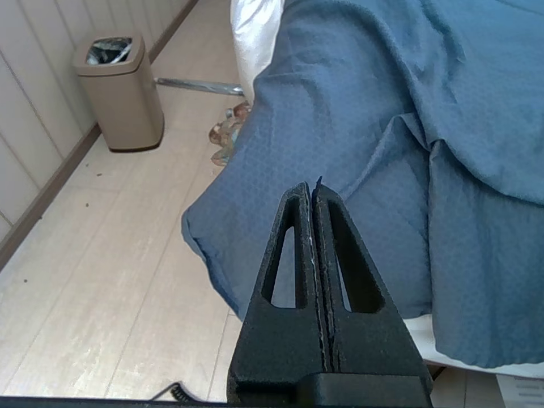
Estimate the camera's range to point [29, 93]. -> The distance from the camera to point [29, 93] is 102.6 cm.
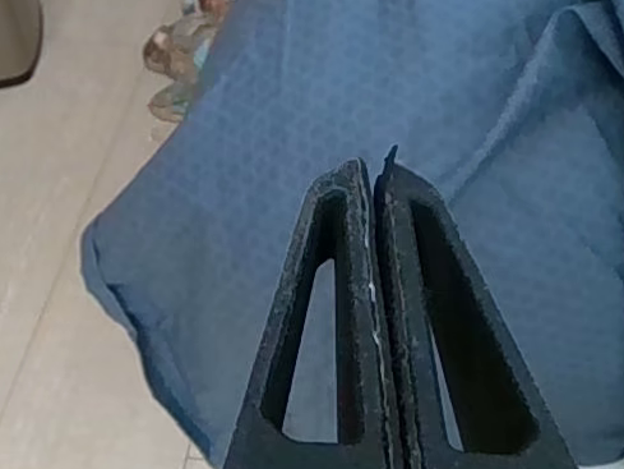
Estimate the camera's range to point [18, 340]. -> The distance from the camera to point [18, 340] is 101.7 cm.
